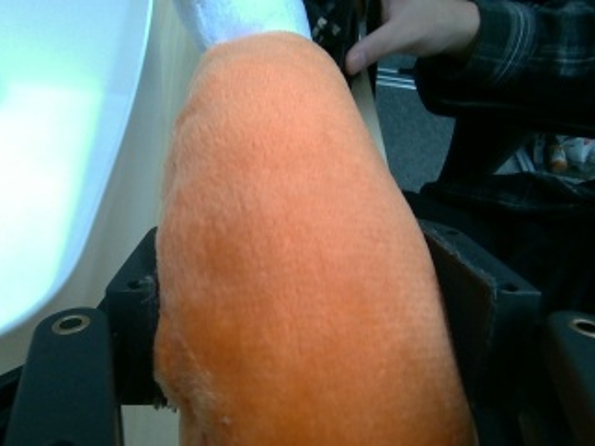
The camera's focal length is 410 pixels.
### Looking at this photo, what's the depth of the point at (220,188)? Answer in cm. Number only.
7.1

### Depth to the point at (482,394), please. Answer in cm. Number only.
7.4

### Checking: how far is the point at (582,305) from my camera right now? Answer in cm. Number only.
35.8

